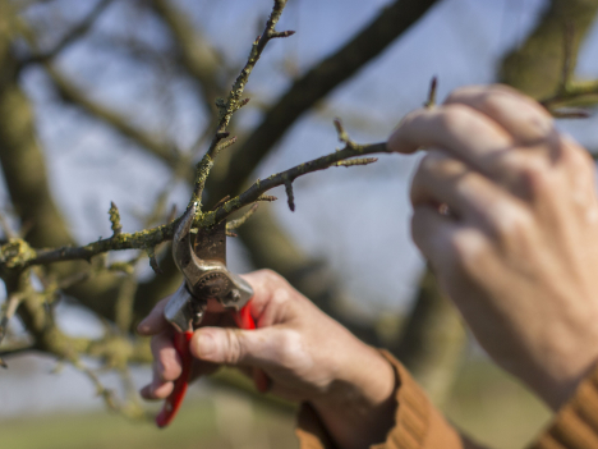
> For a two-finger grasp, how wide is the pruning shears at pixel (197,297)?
approximately 54 mm
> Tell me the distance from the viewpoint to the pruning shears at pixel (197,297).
approximately 480 mm
